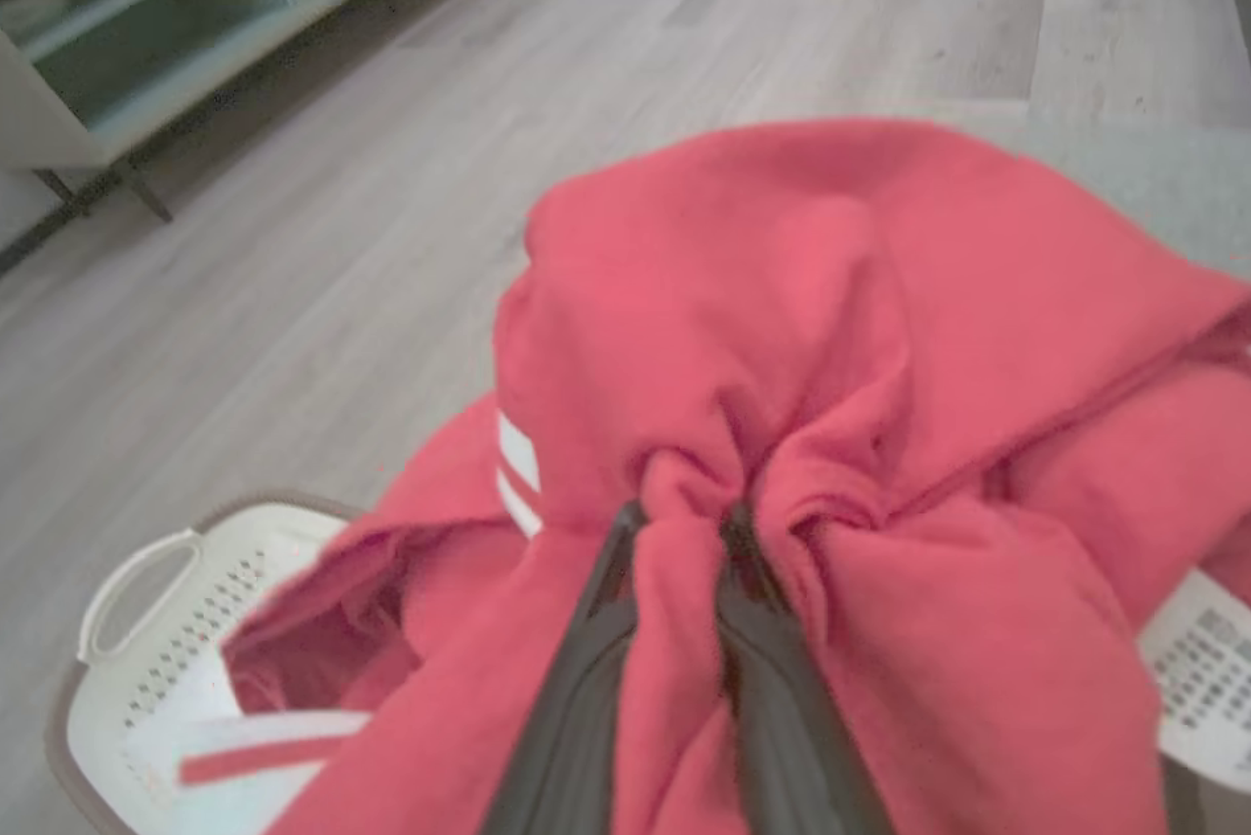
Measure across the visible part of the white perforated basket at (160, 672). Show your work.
True span ≈ 24.2 cm
Endpoints: (84, 814), (255, 496)
Span in pixels = √((255 − 84)² + (814 − 496)²) = 361 px
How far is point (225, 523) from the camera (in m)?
0.523
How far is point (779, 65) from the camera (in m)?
1.106
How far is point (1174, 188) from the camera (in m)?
0.210
